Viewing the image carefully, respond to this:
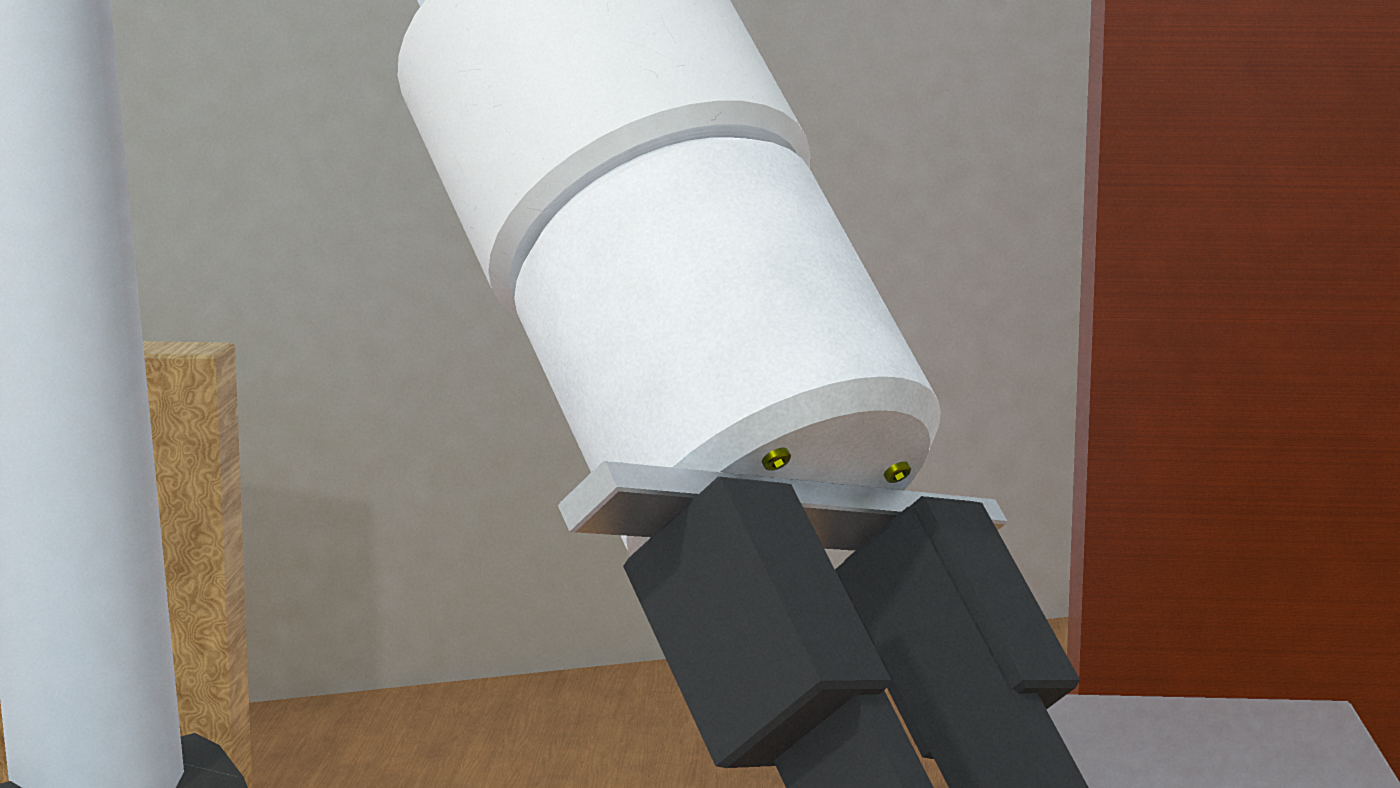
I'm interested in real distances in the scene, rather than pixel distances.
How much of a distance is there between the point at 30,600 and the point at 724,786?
236.6 centimetres

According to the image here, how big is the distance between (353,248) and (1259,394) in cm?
123.7

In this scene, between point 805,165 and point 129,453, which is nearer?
point 805,165

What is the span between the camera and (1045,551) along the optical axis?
3564 millimetres

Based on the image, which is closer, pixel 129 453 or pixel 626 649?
pixel 129 453

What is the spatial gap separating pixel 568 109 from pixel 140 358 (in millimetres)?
223

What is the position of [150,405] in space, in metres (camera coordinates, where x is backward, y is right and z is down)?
(-2.544, -0.598, 0.013)

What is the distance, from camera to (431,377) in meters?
3.196

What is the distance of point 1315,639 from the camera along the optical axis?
2.592 metres

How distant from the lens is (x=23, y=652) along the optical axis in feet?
1.942

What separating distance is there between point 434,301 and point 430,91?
275.4 cm

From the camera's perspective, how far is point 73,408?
0.583 m

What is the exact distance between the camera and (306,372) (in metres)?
3.139

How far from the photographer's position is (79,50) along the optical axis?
1.895ft

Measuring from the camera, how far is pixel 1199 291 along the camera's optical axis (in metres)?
2.521

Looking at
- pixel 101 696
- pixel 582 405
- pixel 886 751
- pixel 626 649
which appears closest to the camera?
pixel 886 751

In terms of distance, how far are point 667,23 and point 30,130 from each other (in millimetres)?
214

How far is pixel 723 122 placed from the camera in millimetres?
421

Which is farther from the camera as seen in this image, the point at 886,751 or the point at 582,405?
the point at 582,405

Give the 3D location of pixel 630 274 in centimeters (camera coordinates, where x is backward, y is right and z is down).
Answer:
(-40.5, -1.2, -2.1)

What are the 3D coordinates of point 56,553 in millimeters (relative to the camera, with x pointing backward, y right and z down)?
(-586, -161, 40)

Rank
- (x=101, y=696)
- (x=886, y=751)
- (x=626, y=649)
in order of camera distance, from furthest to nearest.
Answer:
(x=626, y=649) > (x=101, y=696) > (x=886, y=751)

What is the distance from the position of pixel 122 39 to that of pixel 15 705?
98.53 inches
